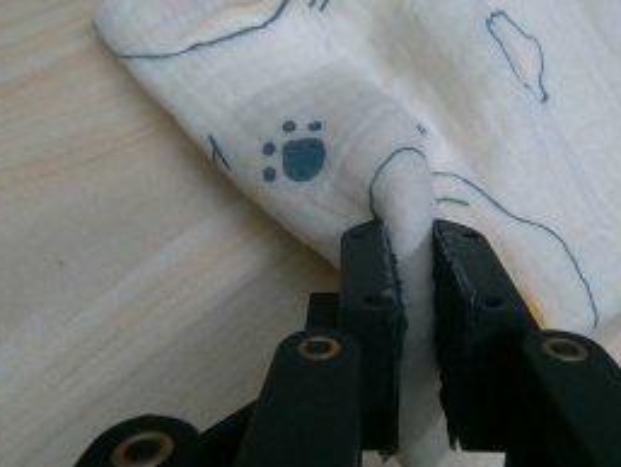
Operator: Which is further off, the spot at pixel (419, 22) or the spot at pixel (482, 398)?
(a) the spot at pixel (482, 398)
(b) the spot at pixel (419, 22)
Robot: b
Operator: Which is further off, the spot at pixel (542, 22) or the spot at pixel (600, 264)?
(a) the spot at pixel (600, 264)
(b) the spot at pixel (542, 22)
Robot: b
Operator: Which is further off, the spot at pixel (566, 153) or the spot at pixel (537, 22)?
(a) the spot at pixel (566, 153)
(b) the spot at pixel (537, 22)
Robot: b
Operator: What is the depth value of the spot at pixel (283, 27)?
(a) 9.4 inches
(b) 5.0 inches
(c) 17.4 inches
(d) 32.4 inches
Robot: b
